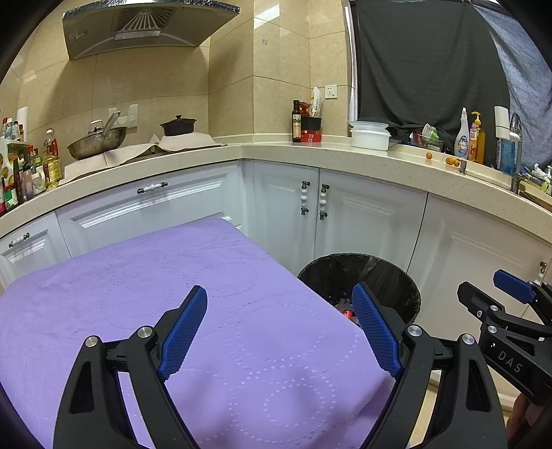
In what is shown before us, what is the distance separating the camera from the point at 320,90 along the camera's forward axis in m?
1.062

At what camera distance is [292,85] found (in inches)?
39.67

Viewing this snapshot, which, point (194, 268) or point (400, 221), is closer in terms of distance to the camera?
point (194, 268)

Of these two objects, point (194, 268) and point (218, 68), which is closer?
point (194, 268)

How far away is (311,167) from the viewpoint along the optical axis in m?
0.663

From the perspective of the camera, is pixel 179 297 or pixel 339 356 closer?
pixel 339 356

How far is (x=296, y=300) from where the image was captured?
283 mm

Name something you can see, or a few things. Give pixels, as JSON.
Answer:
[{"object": "table", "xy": [103, 311]}]

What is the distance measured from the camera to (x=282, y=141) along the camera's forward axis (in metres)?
1.087

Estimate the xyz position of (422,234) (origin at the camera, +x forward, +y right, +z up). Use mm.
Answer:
(469, 378, -5)

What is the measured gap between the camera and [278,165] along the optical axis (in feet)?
2.505

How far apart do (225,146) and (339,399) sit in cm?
88.1

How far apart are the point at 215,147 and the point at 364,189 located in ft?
1.908

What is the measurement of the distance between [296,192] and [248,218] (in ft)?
1.166

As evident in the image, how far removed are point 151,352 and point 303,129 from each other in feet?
3.832

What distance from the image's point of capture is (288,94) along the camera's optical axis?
1.013 m

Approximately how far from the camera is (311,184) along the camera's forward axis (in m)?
0.686

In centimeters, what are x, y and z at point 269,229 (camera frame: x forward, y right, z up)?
(93.6, -4.4, 1.2)
